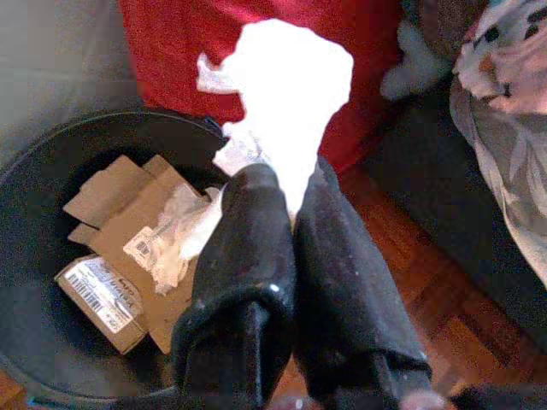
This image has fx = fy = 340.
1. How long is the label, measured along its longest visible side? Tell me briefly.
Maybe 3.7 inches.
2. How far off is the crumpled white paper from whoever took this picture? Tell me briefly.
Roughly 3.4 inches.
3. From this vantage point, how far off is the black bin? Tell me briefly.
Somewhere near 13.9 inches.
